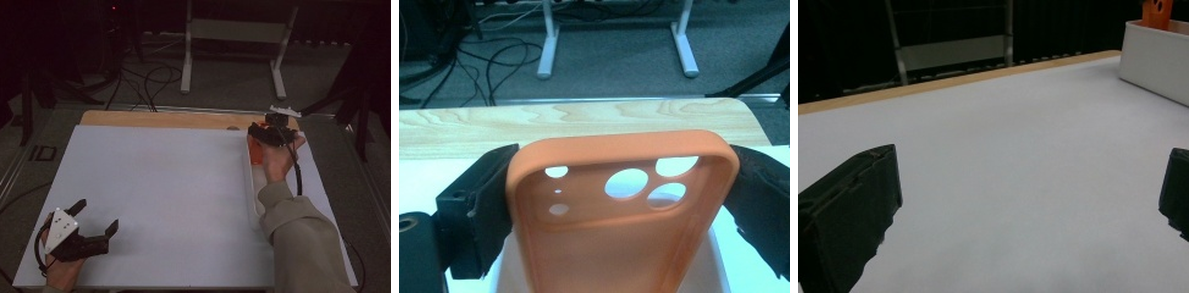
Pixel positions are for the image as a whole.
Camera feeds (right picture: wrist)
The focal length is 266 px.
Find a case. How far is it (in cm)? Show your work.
Position in the image: (1154, 12)
Edge pixels: (1143, 12), (1169, 15)
Span in the image = √((1169 - 1143)² + (15 - 12)²) = 26 px
True span ≈ 4.0 cm
Distance from the camera = focal length × true span / span in the image = 266 × 4.0 / 26 = 40.9 cm
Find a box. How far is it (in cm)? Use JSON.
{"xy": [1187, 67], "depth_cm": 37.3}
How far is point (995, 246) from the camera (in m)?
0.198
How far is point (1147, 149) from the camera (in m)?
0.303
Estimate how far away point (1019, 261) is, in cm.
18.7
